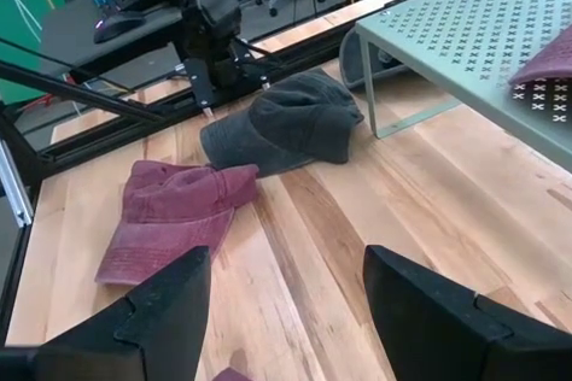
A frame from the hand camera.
whats the distance gripper tips -> the maroon hat @ 170,211
Report lengths in cm.
Answer:
34.4 centimetres
How far in the gripper's pointing direction does the dark hat @ 285,121 lie beyond the fingertips? Report lengths in cm.
Answer:
39.9 centimetres
